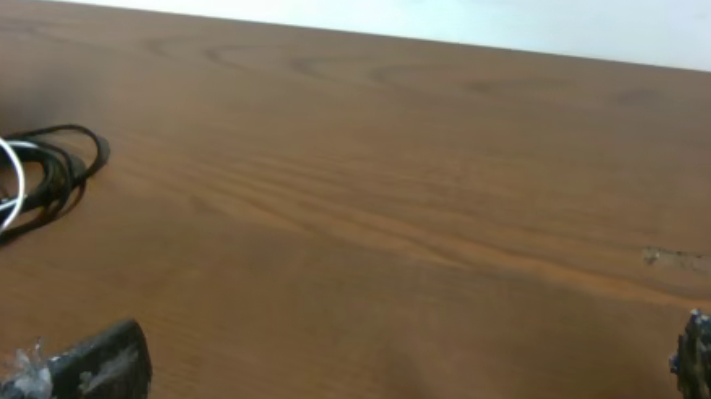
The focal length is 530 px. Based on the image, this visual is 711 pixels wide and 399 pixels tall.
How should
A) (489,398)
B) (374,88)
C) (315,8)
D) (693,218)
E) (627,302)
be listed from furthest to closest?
(315,8), (374,88), (693,218), (627,302), (489,398)

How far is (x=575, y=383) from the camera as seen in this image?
0.244 m

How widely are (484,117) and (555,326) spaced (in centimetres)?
22.7

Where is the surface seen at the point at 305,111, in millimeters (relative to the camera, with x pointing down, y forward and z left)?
(-80, 479, 43)

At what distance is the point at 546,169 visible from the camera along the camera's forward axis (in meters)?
0.383

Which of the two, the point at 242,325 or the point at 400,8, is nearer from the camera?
the point at 242,325

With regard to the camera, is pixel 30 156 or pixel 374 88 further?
pixel 374 88

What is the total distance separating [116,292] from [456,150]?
0.256 m

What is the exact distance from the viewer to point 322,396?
0.827 feet

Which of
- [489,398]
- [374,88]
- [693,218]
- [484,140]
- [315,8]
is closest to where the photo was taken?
[489,398]

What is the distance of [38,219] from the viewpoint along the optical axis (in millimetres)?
380

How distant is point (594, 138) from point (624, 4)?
18.0 centimetres

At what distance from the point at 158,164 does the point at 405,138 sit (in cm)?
19.6

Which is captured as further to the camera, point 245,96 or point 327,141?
point 245,96

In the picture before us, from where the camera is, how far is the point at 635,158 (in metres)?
0.387

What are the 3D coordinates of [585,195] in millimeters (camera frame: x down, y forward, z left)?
(-3, 357, -162)

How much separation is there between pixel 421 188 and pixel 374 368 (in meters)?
0.151

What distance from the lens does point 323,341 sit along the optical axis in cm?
27.8

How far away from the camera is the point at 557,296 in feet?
0.944

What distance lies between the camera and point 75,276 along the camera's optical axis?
1.087 feet

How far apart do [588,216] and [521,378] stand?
0.453ft

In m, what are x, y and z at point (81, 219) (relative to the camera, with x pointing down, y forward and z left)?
(0.013, 0.376, 0.185)

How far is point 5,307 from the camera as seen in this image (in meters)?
0.316
